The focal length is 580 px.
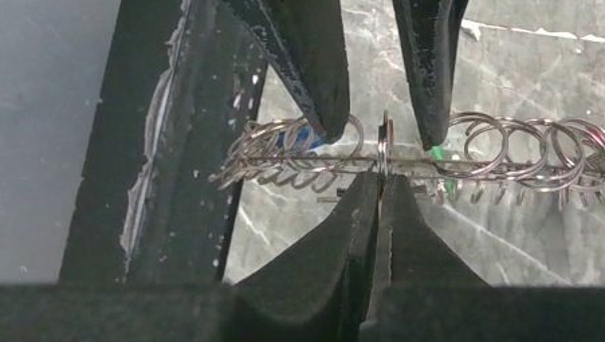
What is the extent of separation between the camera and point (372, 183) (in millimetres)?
133

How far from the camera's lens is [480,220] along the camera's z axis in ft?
1.094

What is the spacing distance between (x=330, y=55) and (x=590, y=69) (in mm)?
236

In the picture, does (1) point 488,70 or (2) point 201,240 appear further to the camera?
(2) point 201,240

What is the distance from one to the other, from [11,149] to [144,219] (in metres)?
0.124

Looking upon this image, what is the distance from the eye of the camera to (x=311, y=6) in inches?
5.07

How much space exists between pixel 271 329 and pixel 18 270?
1.497 feet

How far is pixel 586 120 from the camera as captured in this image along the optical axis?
312 mm

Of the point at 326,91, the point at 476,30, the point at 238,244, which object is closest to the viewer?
the point at 326,91

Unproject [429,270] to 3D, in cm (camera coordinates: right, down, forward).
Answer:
(1.9, 1.4, 8.4)

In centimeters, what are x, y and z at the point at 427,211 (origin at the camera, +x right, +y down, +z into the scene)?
(7.5, 2.4, 34.6)

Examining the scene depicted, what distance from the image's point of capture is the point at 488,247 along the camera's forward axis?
0.332 metres

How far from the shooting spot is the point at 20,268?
45.3 centimetres

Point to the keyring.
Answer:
[523,153]

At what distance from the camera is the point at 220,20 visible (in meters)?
0.401

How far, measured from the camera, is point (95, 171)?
1.413 ft

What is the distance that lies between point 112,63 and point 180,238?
0.133 m
